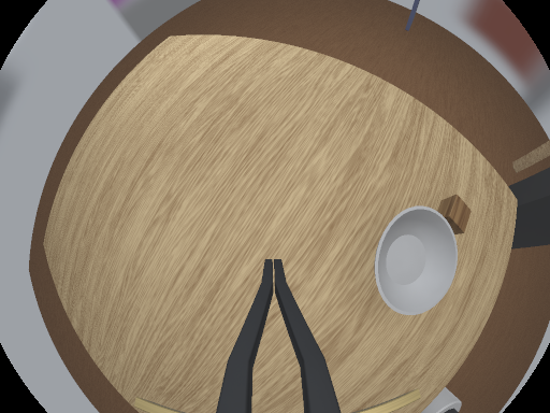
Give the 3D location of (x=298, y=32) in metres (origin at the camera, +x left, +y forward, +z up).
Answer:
(-0.239, 1.389, 1.794)

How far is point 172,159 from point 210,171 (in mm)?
65

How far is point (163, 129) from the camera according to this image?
9.34 inches

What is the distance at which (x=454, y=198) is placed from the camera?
139 millimetres

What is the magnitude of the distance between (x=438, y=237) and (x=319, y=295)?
13.9cm

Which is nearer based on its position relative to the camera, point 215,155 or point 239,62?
point 215,155

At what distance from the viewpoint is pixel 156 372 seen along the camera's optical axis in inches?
6.40

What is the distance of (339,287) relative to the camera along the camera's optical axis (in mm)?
166

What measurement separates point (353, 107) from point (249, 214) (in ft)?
0.603

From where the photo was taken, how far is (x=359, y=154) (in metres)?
0.191

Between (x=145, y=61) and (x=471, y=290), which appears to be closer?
(x=471, y=290)

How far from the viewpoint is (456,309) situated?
135mm

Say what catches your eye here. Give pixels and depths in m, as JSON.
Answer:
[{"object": "bowl", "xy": [416, 260], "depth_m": 0.156}, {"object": "block", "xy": [456, 213], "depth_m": 0.134}]

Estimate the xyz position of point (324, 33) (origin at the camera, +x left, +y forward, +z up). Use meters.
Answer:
(-0.513, 1.348, 1.772)

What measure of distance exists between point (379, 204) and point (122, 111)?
480 millimetres

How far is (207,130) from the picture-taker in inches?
8.78

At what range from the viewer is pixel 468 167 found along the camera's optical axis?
16.7cm

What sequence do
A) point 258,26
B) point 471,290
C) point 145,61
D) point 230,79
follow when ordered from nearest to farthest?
point 471,290, point 230,79, point 145,61, point 258,26
